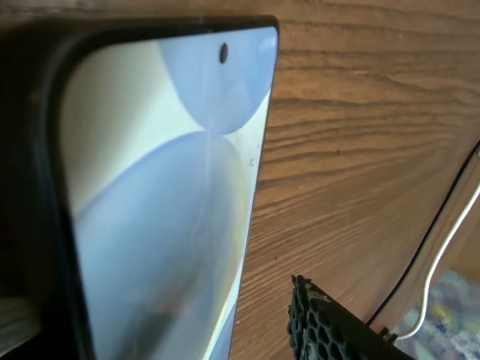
Right now, the phone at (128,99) is 6.1cm from the gripper tips.
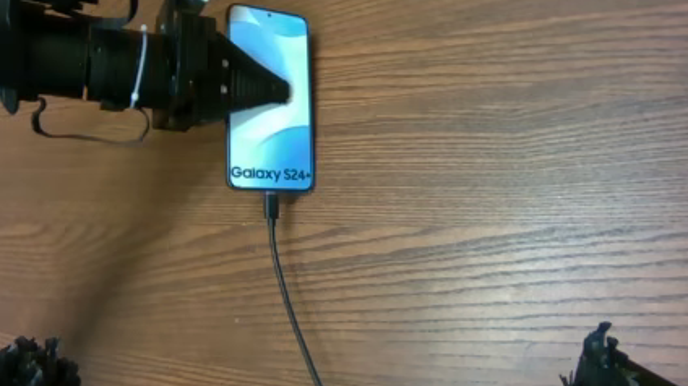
Right now, the phone is 35.5cm from the gripper tips.
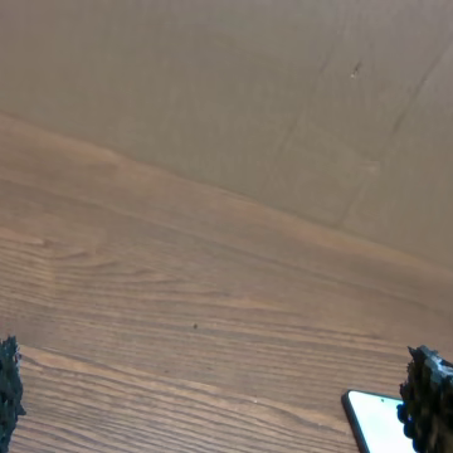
Right now, the phone is 30.4cm from the gripper tips.
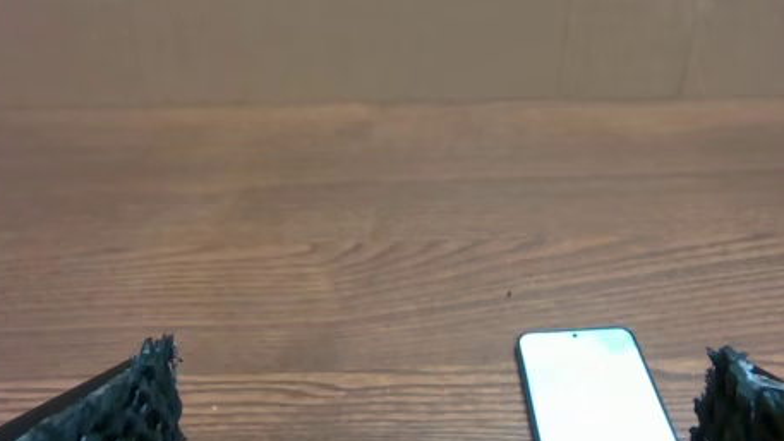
Right now, the phone is 24.6cm from the gripper tips.
